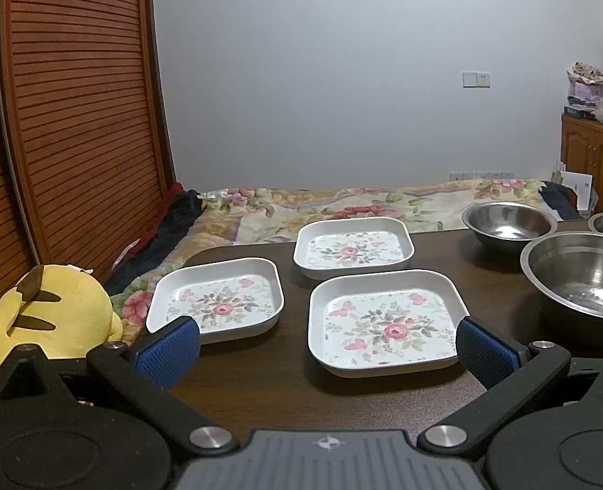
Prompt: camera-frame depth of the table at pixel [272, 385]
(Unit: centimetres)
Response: Approximately 30.3 centimetres

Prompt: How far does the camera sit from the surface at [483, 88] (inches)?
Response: Approximately 74.1 inches

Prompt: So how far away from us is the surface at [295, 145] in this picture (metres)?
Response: Approximately 2.124 metres

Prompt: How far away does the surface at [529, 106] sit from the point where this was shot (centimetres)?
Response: Approximately 187.7 centimetres

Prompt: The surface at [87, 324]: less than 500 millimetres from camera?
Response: No

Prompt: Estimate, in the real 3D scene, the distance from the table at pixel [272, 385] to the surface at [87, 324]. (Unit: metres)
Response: Approximately 0.488 metres

